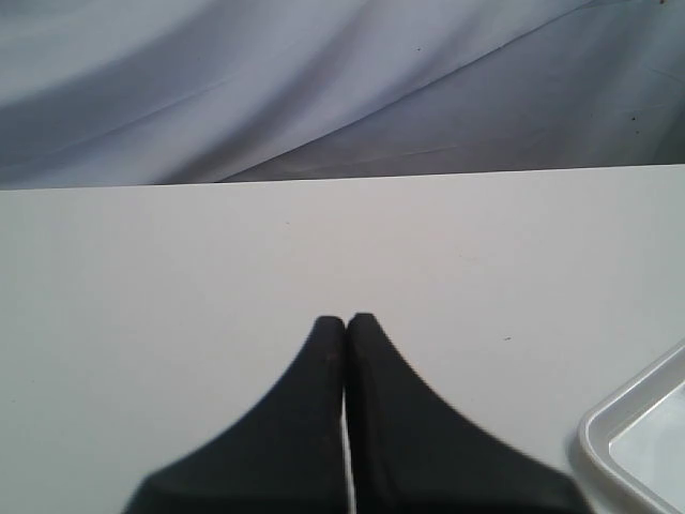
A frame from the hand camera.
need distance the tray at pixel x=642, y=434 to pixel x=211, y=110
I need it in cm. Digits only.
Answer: 91.0
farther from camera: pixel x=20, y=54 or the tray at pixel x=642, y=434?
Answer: pixel x=20, y=54
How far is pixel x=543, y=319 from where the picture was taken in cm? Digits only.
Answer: 43.0
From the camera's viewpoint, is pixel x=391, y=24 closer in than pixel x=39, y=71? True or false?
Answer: false
